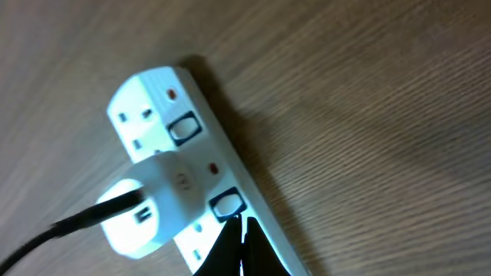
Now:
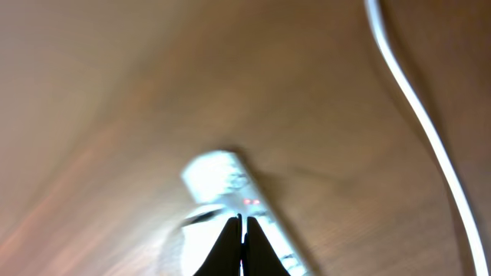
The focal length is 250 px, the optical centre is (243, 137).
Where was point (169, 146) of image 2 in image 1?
[87, 60]
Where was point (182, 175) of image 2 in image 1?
[109, 111]
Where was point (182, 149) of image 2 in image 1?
[106, 67]
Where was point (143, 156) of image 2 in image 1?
[54, 77]
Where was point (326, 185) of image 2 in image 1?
[371, 147]
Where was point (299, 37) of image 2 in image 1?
out of view
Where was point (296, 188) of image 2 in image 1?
[305, 148]
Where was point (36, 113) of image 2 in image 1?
out of view
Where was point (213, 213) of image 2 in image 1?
[132, 198]
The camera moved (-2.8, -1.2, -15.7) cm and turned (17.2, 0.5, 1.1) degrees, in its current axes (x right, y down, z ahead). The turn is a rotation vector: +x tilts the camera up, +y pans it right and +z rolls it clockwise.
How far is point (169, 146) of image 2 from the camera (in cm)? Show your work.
In image 1: (87, 60)
Lens distortion: small
Corrected for the turn = (87, 60) rotated by (-17.2, -0.5, -1.1) degrees = (90, 140)
Disparity in x = 90 - 169 = -79 px
Pixels from centre = 90 - 243 = -153 px
Depth = (focal length · move right - pixels from centre · move ahead) / disparity = (250 · (-2.8) - (-153) · (-15.7)) / (-79) = (-700 - 2402.1) / (-79) = -3102.1 / (-79) = 39.3 cm
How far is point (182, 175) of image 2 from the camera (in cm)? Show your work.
In image 1: (109, 111)
Lens distortion: small
Corrected for the turn = (109, 111) rotated by (-17.2, -0.5, -1.1) degrees = (104, 190)
Disparity in x = 104 - 182 = -78 px
Pixels from centre = 104 - 243 = -139 px
Depth = (focal length · move right - pixels from centre · move ahead) / disparity = (250 · (-2.8) - (-139) · (-15.7)) / (-78) = (-700 - 2182.3) / (-78) = -2882.3 / (-78) = 37.0 cm
